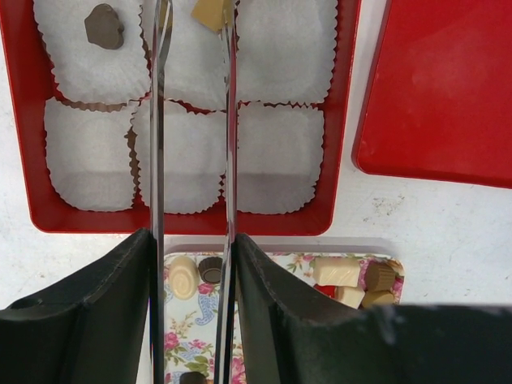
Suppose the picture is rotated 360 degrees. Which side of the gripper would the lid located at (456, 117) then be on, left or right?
right
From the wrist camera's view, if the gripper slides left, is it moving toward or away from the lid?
away from
